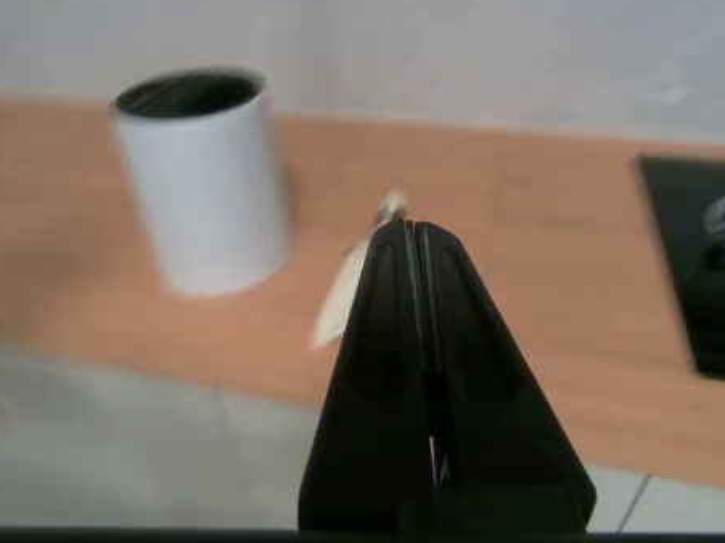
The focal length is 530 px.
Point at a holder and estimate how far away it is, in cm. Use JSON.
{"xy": [203, 179], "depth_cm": 45.7}
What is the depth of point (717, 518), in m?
0.374
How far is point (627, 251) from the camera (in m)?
0.561
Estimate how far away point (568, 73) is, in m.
0.752
